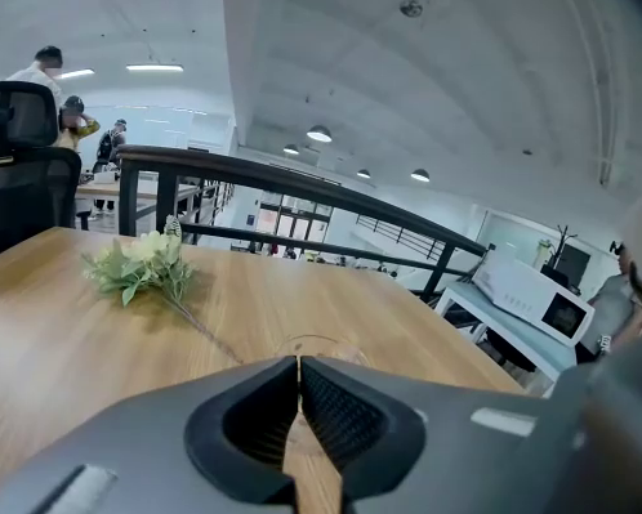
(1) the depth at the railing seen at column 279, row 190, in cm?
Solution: Around 62.8 centimeters
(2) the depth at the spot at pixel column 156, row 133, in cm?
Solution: Around 322.5 centimeters
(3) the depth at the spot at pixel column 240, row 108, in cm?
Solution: Around 283.2 centimeters
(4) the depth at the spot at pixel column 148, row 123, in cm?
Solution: Around 303.2 centimeters
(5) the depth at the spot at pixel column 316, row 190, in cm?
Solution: Around 66.5 centimeters
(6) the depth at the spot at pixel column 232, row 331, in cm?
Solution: Around 25.9 centimeters
